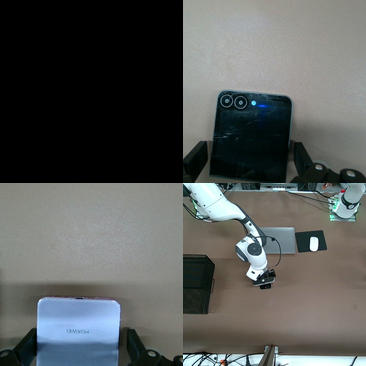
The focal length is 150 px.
[request] From the end effector's own viewpoint, up or down to point at the black phone at (250,135)?
[reply] up
